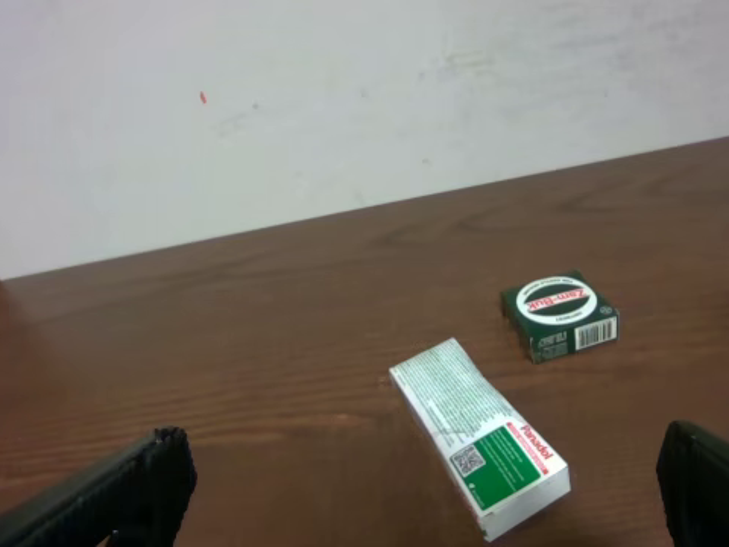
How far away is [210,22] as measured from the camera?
52.4 cm

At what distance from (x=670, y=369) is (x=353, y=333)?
234mm

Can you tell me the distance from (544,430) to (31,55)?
2.032ft

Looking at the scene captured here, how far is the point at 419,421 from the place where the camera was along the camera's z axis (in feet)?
0.920

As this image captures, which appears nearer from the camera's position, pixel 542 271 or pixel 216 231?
pixel 542 271

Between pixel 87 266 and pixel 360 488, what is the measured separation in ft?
1.789

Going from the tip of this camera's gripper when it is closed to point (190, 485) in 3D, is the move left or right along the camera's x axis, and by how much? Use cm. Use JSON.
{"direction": "left", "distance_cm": 4.3}

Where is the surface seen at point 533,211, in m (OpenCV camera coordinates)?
(0.180, -0.065, 0.508)

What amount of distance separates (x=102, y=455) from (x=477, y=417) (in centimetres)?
26.9

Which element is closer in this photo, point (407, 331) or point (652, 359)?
point (652, 359)

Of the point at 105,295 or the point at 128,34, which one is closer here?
the point at 128,34

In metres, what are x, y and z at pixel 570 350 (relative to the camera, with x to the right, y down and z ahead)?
(0.141, 0.052, 0.325)

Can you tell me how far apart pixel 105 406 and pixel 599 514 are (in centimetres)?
36.8

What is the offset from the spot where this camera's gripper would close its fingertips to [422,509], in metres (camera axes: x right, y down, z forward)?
(0.023, 0.092, 0.166)

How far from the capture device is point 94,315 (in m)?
0.552

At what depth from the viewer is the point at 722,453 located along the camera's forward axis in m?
0.072

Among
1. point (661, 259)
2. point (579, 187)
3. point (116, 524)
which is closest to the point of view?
point (116, 524)

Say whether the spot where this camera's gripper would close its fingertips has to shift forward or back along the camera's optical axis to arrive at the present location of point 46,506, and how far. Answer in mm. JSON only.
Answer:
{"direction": "back", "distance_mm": 27}

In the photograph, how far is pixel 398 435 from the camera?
30.8 cm

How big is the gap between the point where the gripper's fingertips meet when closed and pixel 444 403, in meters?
0.193

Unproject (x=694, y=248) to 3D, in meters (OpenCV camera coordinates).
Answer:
(0.277, -0.021, 0.387)

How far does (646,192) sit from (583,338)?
0.253 m

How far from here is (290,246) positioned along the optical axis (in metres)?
0.579

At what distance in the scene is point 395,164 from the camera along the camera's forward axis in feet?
1.938

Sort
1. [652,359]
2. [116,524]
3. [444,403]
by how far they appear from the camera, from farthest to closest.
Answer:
1. [652,359]
2. [444,403]
3. [116,524]

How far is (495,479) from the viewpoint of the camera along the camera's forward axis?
235mm

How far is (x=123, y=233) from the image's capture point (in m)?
0.660
